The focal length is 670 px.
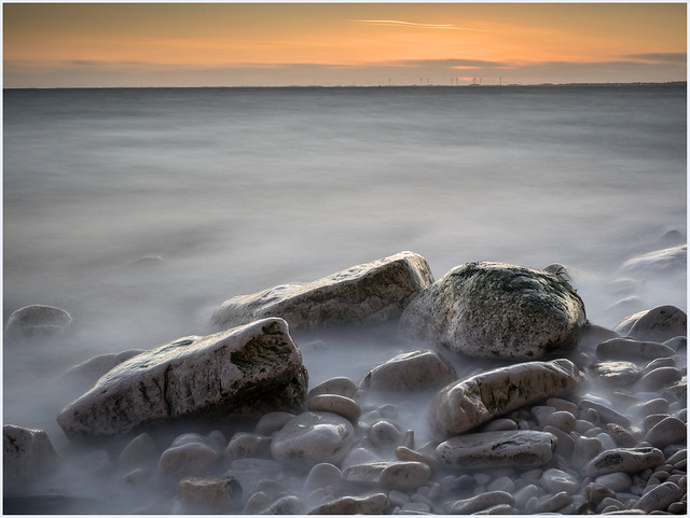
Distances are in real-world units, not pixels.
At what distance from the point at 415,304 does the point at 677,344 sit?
4.83 ft

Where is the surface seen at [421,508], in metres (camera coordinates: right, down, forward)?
(0.28, 0.91, 2.44)

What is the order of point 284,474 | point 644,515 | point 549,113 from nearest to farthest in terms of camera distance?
point 644,515
point 284,474
point 549,113

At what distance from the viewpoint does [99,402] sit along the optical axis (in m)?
3.10

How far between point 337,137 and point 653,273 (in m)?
14.7

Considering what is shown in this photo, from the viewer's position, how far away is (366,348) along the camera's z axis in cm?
404

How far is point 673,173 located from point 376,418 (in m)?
11.1

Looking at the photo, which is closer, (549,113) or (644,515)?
(644,515)

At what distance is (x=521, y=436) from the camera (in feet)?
8.79

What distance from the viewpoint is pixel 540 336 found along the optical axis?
136 inches

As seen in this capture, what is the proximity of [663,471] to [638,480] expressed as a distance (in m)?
0.10

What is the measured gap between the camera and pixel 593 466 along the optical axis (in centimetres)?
255

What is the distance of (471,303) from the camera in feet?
12.2

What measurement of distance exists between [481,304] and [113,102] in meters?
33.2

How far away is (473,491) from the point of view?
2.54 metres

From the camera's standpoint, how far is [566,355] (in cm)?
358

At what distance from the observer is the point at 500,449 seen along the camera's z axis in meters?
2.64

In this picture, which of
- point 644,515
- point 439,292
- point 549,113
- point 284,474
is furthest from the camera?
point 549,113

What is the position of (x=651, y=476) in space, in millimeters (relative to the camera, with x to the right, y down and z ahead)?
(1140, 809, 2482)

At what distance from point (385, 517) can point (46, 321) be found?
333cm

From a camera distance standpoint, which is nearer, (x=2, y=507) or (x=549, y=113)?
(x=2, y=507)

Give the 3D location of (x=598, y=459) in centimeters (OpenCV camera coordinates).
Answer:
(97, 77, 256)

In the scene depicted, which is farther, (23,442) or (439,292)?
(439,292)
